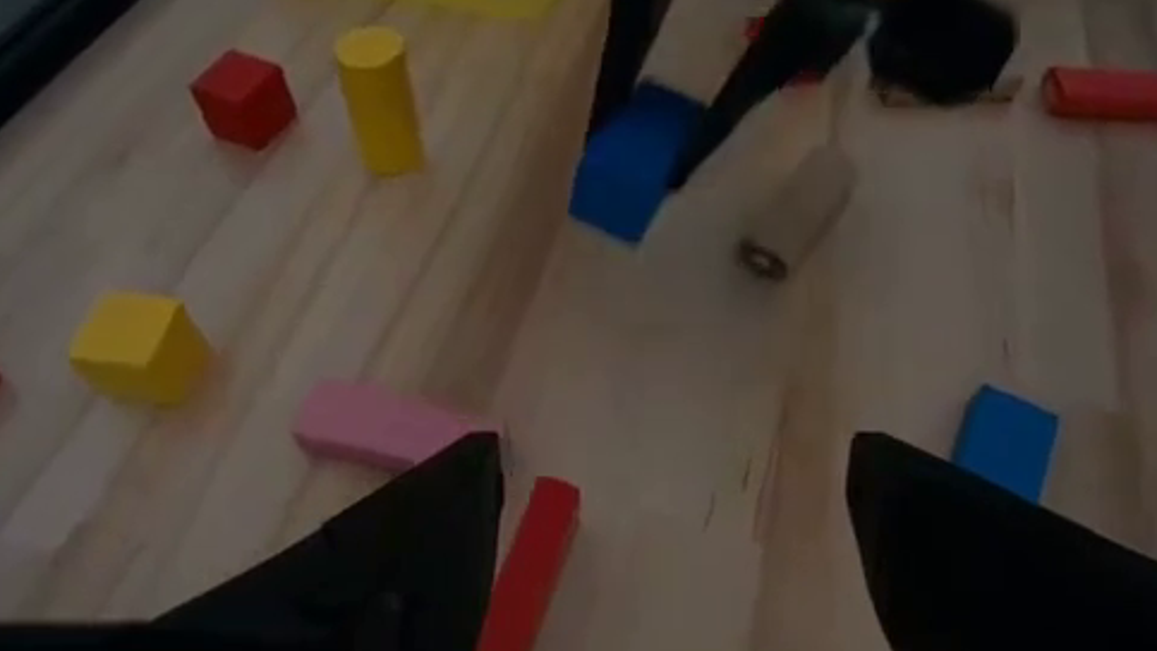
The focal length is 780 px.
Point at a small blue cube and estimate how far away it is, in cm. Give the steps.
Location: (635, 144)
Opposite edges: (599, 227), (665, 89)
Size in the image = √((665 - 599)² + (227 - 89)²) = 153 px
True size ≈ 5.7 cm
Depth = focal length × true size / size in the image = 780 × 5.7 / 153 = 29.1 cm
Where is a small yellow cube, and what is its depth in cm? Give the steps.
Location: (140, 353)
Opposite edges: (133, 397), (149, 296)
Size in the image = √((149 - 133)² + (397 - 296)²) = 102 px
True size ≈ 3.7 cm
Depth = focal length × true size / size in the image = 780 × 3.7 / 102 = 28.3 cm
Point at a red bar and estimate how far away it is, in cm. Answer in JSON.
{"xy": [549, 520], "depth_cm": 24.5}
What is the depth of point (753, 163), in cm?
38.1
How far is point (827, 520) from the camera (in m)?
0.280
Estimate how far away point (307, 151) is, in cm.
36.9
